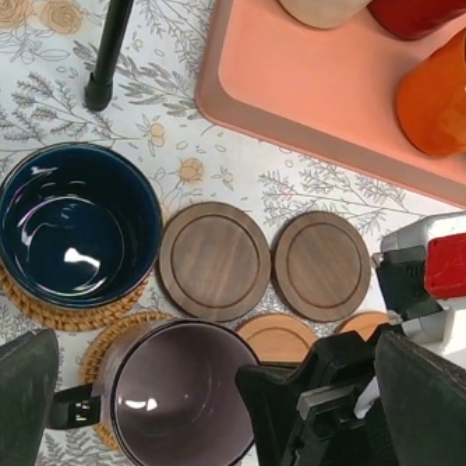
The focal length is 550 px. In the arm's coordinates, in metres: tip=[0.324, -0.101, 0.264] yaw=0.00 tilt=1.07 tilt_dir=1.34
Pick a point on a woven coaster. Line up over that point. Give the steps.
Woven coaster: at (63, 320)
Going straight down, the gripper lands at: (84, 355)
Error right in the image ≈ -0.015 m
Error up in the image ≈ 0.023 m
Image right, in the arm's axes = (cos(yaw), sin(yaw)) = (cos(0.00), sin(0.00)) = (1.000, 0.000)
Image up, in the arm's axes = (-sin(yaw), cos(yaw)) = (0.000, 1.000)
Move = error right × image right + error up × image up = -0.015 × (1.000, 0.000) + 0.023 × (0.000, 1.000) = (-0.015, 0.023) m
New position = tip + move = (0.324, -0.101) + (-0.015, 0.023) = (0.309, -0.078) m
Length of the move = √((-0.015)² + 0.023²) = 0.027 m
Lined up already (within 0.02 m)? 0.027 ≥ 0.02, so no
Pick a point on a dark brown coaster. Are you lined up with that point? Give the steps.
Dark brown coaster: at (321, 257)
Going straight down, the gripper lands at: (84, 355)
Error right in the image ≈ 0.181 m
Error up in the image ≈ 0.080 m
Image right, in the arm's axes = (cos(yaw), sin(yaw)) = (cos(0.00), sin(0.00)) = (1.000, 0.000)
Image up, in the arm's axes = (-sin(yaw), cos(yaw)) = (0.000, 1.000)
Move = error right × image right + error up × image up = 0.181 × (1.000, 0.000) + 0.080 × (0.000, 1.000) = (0.181, 0.080) m
New position = tip + move = (0.324, -0.101) + (0.181, 0.080) = (0.505, -0.021) m
Length of the move = √(0.181² + 0.080²) = 0.198 m
Lined up (within 0.02 m)? 0.198 ≥ 0.02, so no
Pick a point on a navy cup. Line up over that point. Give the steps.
Navy cup: at (73, 229)
Going straight down, the gripper lands at: (84, 355)
Error right in the image ≈ -0.013 m
Error up in the image ≈ 0.082 m
Image right, in the arm's axes = (cos(yaw), sin(yaw)) = (cos(0.00), sin(0.00)) = (1.000, 0.000)
Image up, in the arm's axes = (-sin(yaw), cos(yaw)) = (0.000, 1.000)
Move = error right × image right + error up × image up = -0.013 × (1.000, 0.000) + 0.082 × (0.000, 1.000) = (-0.013, 0.082) m
New position = tip + move = (0.324, -0.101) + (-0.013, 0.082) = (0.311, -0.019) m
Length of the move = √((-0.013)² + 0.082²) = 0.083 m
Lined up already (within 0.02 m)? 0.083 ≥ 0.02, so no
